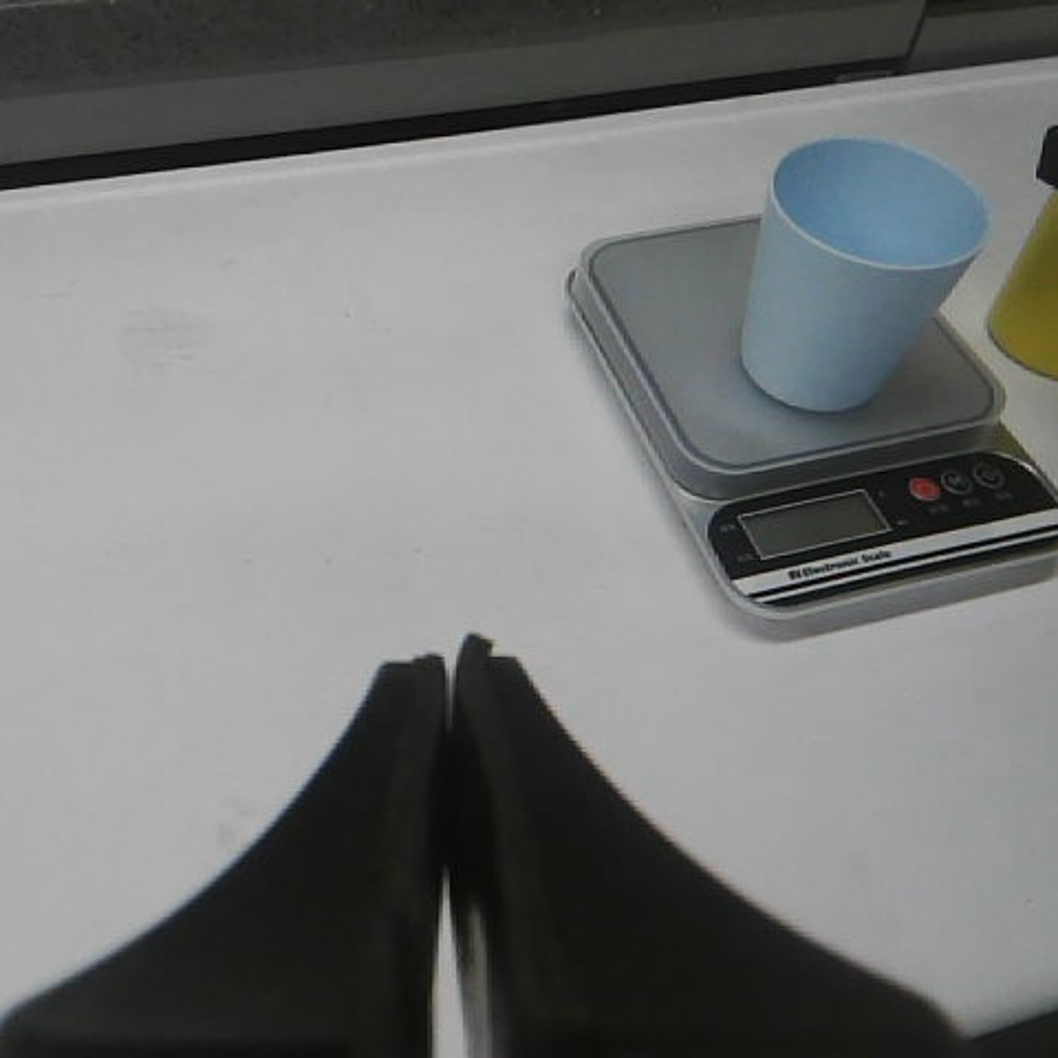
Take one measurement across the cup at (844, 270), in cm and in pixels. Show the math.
Physical span: about 6.8 cm
Edge pixels: (765, 215), (922, 324)
Span in the image = sqrt((922 - 765)^2 + (324 - 215)^2) = 191 px
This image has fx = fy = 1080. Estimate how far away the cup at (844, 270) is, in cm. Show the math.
Depth = focal length * physical span / span in the image = 1080 * 6.8 / 191 = 38.5 cm
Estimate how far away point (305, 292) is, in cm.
52.5
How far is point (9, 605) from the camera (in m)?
0.40
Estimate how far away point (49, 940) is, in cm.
32.8
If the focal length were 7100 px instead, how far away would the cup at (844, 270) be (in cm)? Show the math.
Depth = focal length * physical span / span in the image = 7100 * 6.8 / 191 = 252.8 cm
